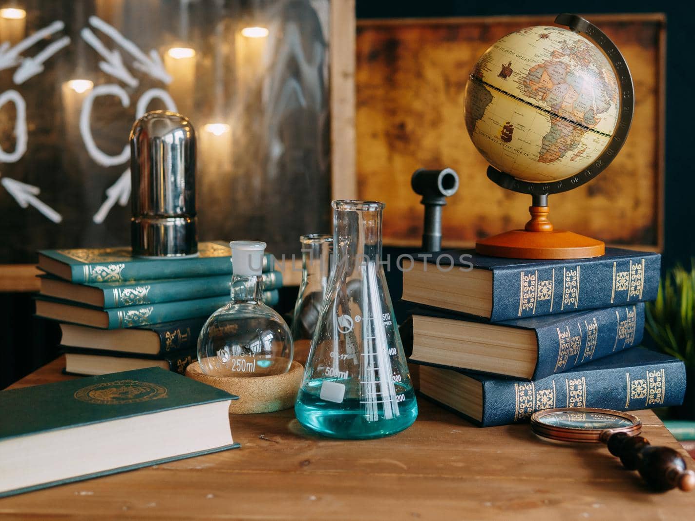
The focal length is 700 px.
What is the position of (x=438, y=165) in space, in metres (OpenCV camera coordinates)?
(0.27, -0.28, 2.04)

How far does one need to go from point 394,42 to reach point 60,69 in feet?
3.03

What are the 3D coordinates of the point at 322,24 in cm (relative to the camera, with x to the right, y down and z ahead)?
(-6, -55, 162)

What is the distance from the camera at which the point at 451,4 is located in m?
2.05

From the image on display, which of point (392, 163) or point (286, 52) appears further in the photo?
point (392, 163)

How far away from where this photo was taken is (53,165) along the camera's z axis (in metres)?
1.57

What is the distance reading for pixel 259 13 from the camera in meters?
1.59

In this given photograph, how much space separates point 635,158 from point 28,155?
1587 mm

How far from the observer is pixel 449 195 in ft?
3.28

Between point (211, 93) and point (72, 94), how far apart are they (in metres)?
0.30

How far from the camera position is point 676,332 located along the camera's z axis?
169cm

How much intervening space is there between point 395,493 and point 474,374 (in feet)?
0.71

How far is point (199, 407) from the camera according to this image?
0.67 m

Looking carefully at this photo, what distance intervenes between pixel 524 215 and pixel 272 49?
88 centimetres

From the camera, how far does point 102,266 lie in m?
0.94

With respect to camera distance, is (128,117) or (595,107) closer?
(595,107)

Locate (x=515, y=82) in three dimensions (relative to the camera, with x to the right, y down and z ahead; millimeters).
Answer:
(195, -207, 805)

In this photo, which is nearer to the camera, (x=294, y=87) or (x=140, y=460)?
(x=140, y=460)

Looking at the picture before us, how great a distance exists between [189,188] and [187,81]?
61 centimetres

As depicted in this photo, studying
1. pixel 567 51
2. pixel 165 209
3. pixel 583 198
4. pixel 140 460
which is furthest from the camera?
pixel 583 198

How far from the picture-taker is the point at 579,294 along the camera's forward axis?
2.67 feet

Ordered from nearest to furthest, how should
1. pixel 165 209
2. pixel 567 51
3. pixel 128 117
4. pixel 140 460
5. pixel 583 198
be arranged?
1. pixel 140 460
2. pixel 567 51
3. pixel 165 209
4. pixel 128 117
5. pixel 583 198

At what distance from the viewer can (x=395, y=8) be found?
2.07 meters
